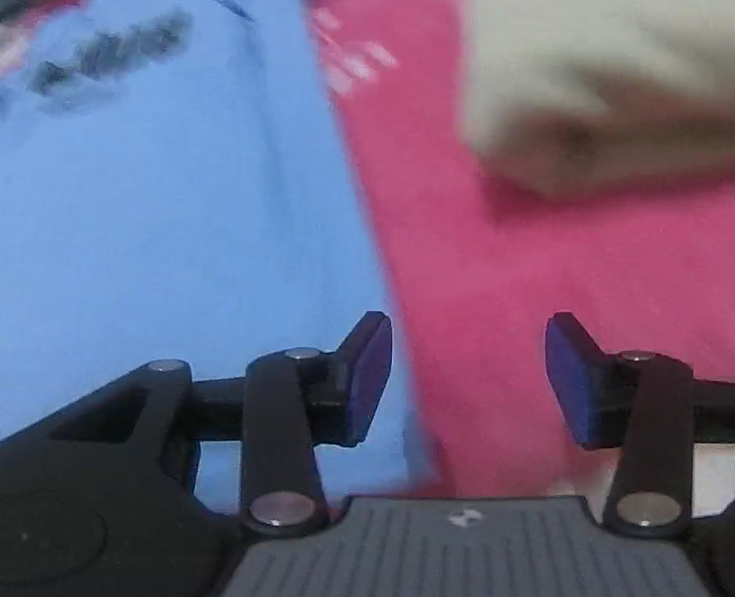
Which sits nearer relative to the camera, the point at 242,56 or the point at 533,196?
the point at 533,196

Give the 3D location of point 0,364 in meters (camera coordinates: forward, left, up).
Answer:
(0.280, 0.191, -0.040)

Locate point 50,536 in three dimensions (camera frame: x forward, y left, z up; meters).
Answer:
(0.058, 0.035, -0.027)

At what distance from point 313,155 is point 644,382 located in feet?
0.716

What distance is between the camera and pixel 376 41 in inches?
13.71

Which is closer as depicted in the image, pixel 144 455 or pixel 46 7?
pixel 144 455

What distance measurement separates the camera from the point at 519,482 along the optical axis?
0.555 feet

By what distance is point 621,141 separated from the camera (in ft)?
0.609

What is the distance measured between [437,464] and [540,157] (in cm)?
10.4

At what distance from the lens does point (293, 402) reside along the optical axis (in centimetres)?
8.8

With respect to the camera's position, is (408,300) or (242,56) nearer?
(408,300)

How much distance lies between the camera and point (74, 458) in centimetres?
7.2

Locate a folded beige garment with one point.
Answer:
[712,28]

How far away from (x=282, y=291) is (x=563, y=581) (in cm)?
19.9

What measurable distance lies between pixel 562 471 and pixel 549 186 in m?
0.097

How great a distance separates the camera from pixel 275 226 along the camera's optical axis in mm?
267

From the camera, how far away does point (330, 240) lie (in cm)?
24.6

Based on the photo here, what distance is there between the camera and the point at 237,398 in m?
0.091
